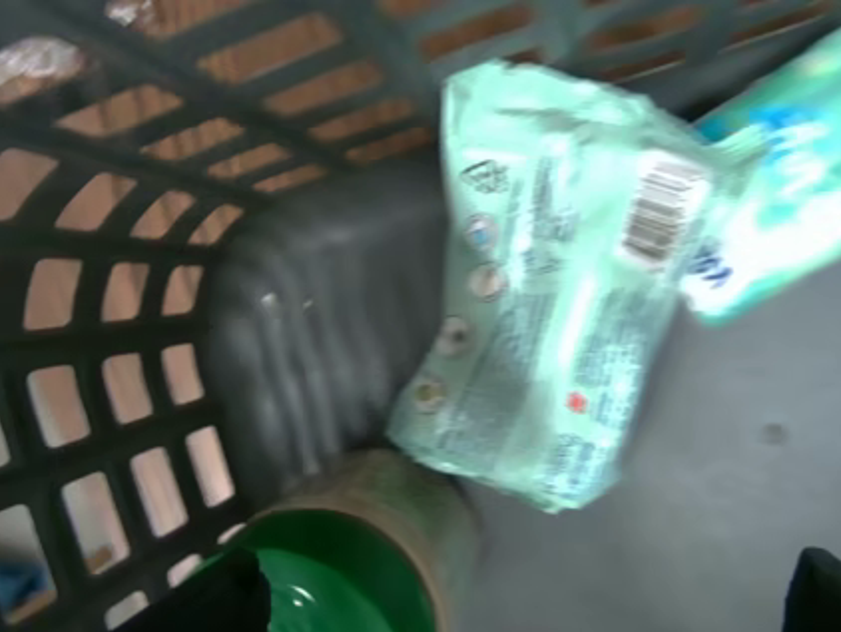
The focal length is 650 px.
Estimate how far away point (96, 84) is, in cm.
11.8
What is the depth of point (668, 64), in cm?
17.5
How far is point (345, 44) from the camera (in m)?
0.127
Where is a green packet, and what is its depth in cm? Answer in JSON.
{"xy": [594, 192], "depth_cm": 16.0}
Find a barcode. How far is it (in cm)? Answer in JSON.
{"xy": [668, 192], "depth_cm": 15.7}
